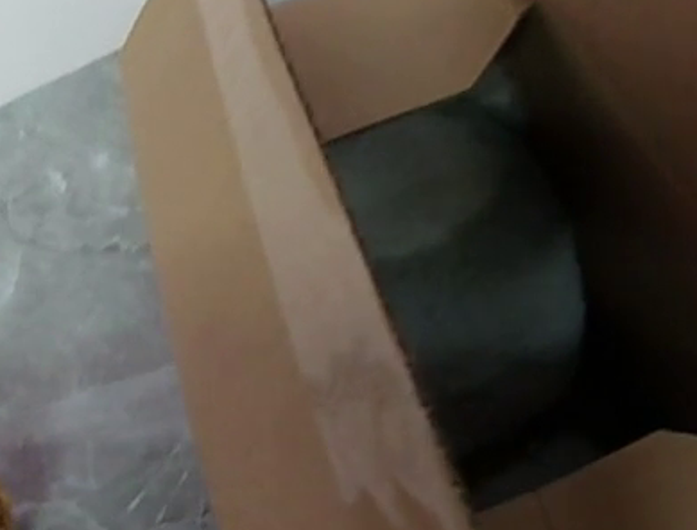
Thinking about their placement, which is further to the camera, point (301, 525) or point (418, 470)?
point (301, 525)

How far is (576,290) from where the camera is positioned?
237 mm

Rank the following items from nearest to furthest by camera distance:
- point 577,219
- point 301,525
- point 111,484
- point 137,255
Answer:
point 301,525, point 577,219, point 111,484, point 137,255

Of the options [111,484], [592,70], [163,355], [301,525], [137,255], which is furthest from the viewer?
[137,255]

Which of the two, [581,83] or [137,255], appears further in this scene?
[137,255]

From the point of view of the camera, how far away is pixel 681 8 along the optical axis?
0.139 meters

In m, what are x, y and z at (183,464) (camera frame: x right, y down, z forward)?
(-0.077, 0.093, 0.337)

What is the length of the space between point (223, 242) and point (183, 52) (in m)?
0.060

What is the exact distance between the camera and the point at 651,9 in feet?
0.494

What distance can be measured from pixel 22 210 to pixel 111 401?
0.151 m

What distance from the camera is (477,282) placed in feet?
0.748

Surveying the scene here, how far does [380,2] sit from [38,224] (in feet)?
0.971

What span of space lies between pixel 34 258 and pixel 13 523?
156mm

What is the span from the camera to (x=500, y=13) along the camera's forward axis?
8.27 inches

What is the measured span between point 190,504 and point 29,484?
0.297 ft

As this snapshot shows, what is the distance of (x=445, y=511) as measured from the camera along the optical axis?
0.103 metres

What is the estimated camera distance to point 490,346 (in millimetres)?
229

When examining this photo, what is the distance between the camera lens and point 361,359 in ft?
0.396

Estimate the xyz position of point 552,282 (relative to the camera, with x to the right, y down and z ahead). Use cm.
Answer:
(6.4, 0.6, 23.3)

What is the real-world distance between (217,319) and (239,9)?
0.233 feet

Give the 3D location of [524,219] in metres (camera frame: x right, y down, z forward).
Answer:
(0.055, -0.014, 0.233)

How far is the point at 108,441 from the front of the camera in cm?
34.9

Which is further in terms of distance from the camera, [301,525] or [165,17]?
[165,17]
